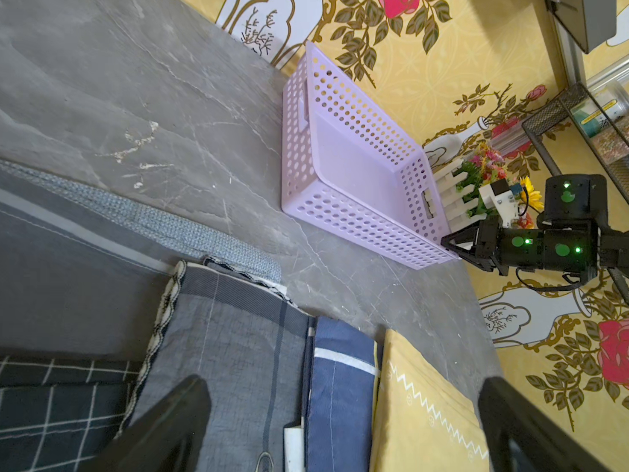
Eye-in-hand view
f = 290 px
The basket at (362, 223) appears at a camera distance of 38.2 centimeters.
A straight line from the surface at (318, 320) to the basket at (362, 223) would be 14.3 centimeters long.
The distance from the camera to the surface at (275, 116) is 43.4 centimeters.
The distance from the surface at (529, 134) to the surface at (275, 116) is 62.9 centimeters.
The distance from the camera to the surface at (66, 460) is 15.6 centimeters.
In this photo, of the surface at (29, 335) and the surface at (416, 438), the one closer to the camera is the surface at (29, 335).
The depth of the surface at (529, 134) is 65.4 centimeters.
